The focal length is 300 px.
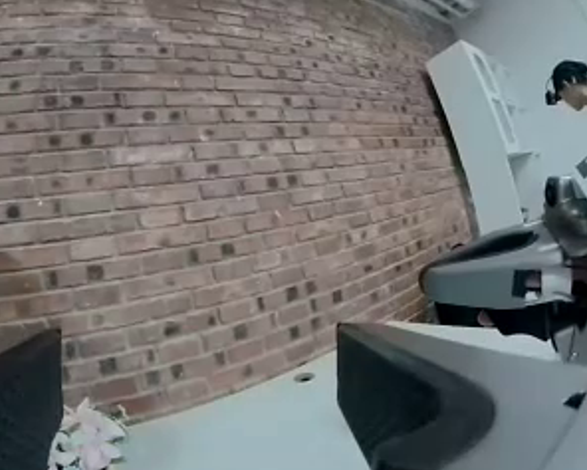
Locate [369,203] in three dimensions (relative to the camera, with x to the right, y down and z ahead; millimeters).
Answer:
(311, -124, 1248)

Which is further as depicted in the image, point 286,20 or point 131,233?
point 286,20

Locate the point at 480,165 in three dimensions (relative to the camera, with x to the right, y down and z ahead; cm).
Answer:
(106.3, -34.8, 161.9)

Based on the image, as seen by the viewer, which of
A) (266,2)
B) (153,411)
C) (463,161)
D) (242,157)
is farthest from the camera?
(463,161)

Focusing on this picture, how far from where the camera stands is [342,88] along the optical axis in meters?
1.257

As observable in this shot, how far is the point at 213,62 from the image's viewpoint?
0.893 m

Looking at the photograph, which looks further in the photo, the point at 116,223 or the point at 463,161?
the point at 463,161

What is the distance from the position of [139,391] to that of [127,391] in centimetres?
3.1

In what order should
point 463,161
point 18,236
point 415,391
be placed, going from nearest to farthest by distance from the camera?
1. point 415,391
2. point 18,236
3. point 463,161

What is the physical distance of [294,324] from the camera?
0.974 meters

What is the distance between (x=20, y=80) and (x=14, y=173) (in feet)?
0.933

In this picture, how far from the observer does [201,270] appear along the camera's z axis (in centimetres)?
80.8

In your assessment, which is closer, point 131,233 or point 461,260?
point 461,260

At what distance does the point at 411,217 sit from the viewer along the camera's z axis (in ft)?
4.632

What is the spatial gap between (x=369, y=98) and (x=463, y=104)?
0.660 m

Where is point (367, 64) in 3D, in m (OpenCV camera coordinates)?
(0.416, -0.845, 1.414)

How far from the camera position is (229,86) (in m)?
0.920

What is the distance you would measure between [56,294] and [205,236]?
42.2 cm

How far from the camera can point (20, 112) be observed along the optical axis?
1.756 ft

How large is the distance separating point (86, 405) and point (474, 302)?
1.773 feet

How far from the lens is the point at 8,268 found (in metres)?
0.516

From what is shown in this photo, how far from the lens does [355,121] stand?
4.176 ft

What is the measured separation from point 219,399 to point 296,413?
23.5cm
